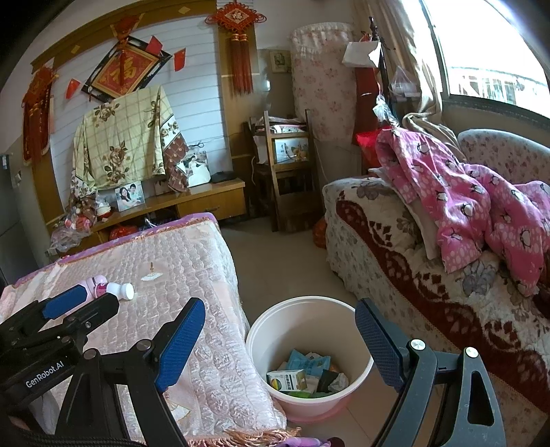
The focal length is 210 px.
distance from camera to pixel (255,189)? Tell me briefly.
About 71.5 inches from the camera.
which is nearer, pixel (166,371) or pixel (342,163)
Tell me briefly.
Pixel (166,371) is the nearer one.
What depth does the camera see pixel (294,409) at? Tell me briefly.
It's 13.6 inches away.
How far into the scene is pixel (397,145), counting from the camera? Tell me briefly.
21.3 inches, roughly.
